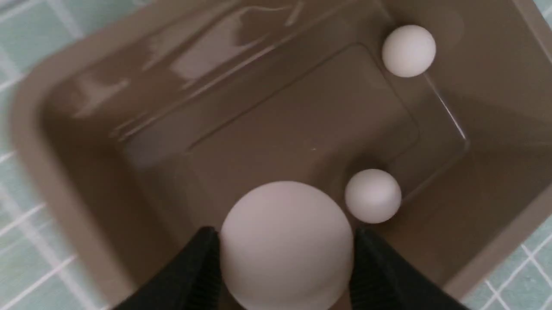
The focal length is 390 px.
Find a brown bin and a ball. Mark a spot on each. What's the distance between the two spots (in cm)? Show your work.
Brown bin: pixel (221, 97), depth: about 29.5 cm
Ball: pixel (372, 190), depth: about 27.8 cm
Offset in the image plane: about 13.0 cm
Depth offset = 29.5 - 27.8 = 1.7 cm
Total distance = sqrt(offset in the image plane^2 + depth offset^2) = sqrt(13.0^2 + 1.7^2) = 13.1 cm
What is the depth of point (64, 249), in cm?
25.4
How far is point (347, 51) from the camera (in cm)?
32.7
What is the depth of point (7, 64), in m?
0.26
